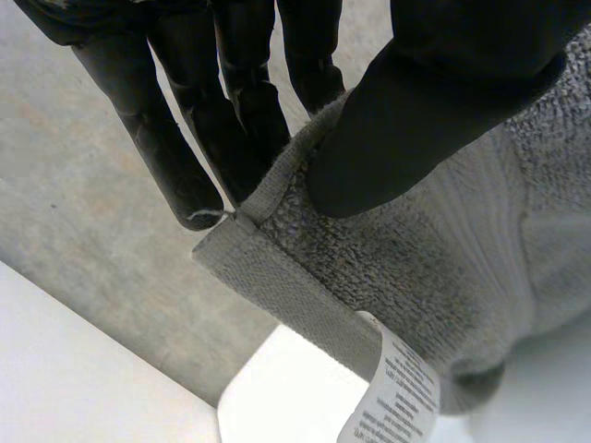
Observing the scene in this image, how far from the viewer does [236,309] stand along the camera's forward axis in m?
0.74

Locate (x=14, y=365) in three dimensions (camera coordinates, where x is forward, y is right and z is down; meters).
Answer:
(0.444, -0.349, 0.174)

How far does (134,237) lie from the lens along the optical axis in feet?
2.20

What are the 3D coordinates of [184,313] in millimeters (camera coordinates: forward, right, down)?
(710, -220, 174)

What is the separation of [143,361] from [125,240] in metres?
0.23

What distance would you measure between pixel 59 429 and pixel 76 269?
0.31m

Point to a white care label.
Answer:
[392,392]

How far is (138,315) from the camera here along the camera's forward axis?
0.68m

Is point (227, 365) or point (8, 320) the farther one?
point (227, 365)

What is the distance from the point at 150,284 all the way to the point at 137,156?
0.24 m

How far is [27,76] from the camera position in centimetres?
59.7

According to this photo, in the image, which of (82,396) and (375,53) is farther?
(375,53)

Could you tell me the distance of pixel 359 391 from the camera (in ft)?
1.51

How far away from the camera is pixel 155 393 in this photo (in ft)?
2.02

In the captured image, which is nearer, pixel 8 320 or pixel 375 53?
pixel 8 320

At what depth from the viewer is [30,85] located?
600 mm

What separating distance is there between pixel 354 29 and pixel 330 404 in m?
0.72

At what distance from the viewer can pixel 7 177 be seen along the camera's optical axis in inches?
23.69
